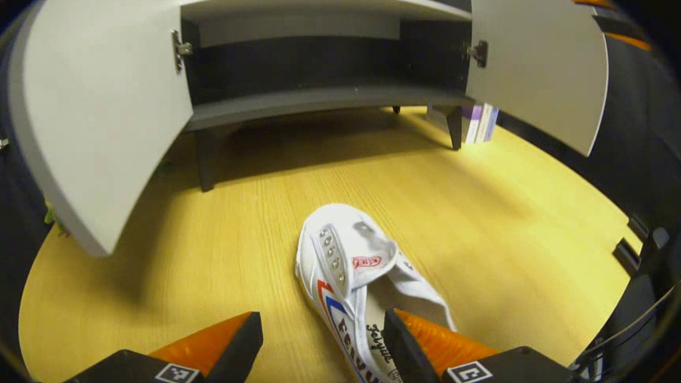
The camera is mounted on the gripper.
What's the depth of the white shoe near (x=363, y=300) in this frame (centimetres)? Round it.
Close to 16 cm.

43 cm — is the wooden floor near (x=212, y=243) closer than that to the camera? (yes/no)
yes

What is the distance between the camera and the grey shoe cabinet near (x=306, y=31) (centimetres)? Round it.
Roughly 46 cm.

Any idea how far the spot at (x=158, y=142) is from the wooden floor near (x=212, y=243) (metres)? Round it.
Looks like 0.15 m.

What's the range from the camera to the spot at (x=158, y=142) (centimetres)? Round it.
Roughly 18 cm.

